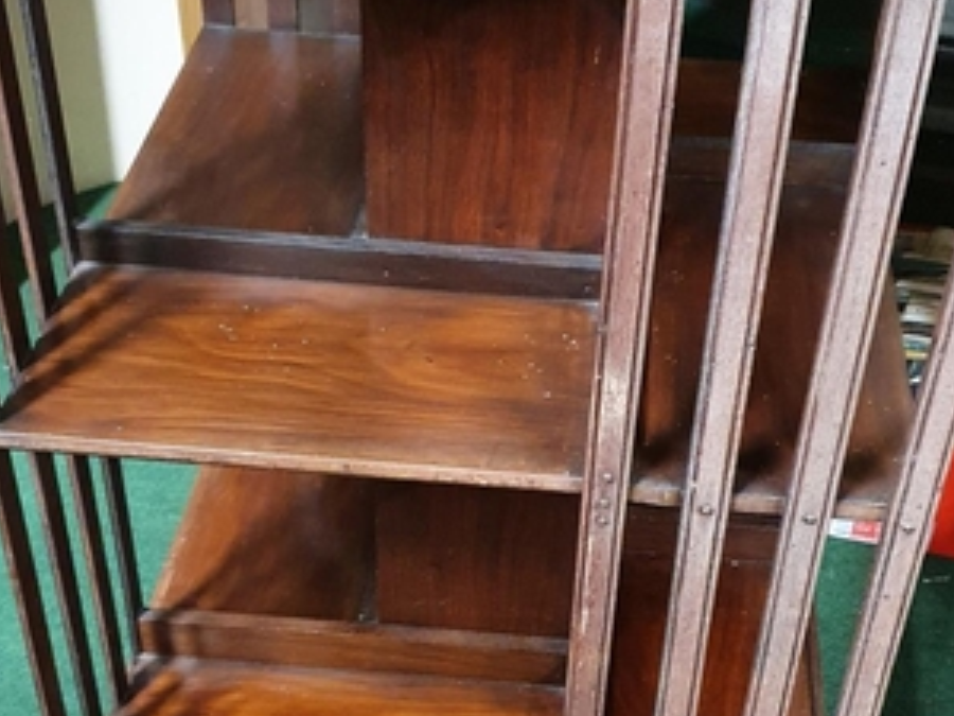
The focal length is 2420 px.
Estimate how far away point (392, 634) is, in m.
1.390
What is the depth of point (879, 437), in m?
1.165
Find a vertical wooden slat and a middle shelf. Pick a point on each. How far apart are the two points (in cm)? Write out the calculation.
Vertical wooden slat: at (618, 329), depth ≈ 108.0 cm
Middle shelf: at (418, 310), depth ≈ 122.0 cm
Offset in the image plane ≈ 9.1 cm
Depth offset = 122.0 - 108.0 = 14.0 cm
Total distance = √(offset in the image plane² + depth offset²) = √(9.1² + 14.0²) = 16.7 cm
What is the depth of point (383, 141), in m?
1.228
